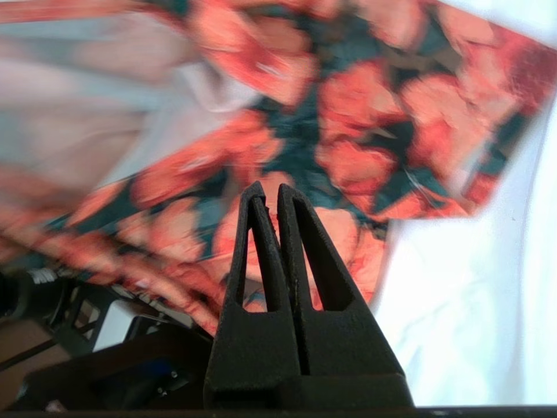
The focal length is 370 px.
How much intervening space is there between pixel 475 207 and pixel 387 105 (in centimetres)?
10.1

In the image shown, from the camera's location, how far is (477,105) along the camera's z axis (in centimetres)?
27.6

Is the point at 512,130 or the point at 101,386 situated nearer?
the point at 512,130

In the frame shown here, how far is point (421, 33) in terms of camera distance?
28.1cm

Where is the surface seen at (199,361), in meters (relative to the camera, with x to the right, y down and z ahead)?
(-0.113, 0.215, 0.521)

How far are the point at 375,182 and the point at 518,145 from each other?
100 millimetres

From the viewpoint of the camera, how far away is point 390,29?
289 millimetres

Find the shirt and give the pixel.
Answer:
[337,116]

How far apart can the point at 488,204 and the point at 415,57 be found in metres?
0.120

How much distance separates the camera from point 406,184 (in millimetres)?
312

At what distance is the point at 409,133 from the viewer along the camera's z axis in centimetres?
30.2

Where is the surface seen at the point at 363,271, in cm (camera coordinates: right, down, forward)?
(7.4, 5.6, 34.0)

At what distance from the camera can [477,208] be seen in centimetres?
29.1

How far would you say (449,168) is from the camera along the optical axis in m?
0.296

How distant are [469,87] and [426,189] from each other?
79mm

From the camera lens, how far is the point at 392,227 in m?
0.330

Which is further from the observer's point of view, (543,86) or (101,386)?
(101,386)
